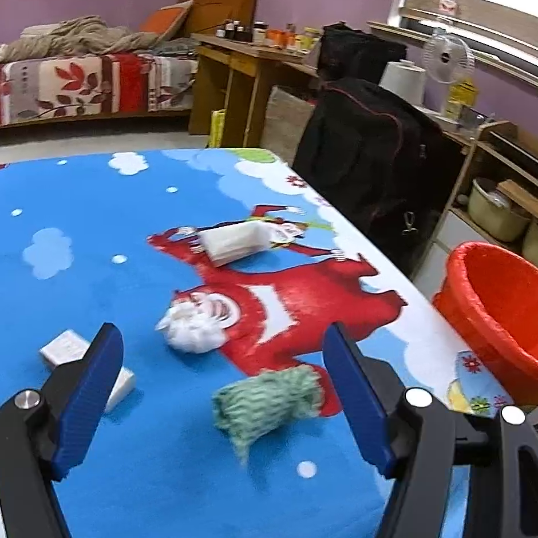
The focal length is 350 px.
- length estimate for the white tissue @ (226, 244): 7 centimetres
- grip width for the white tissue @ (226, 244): 4 centimetres
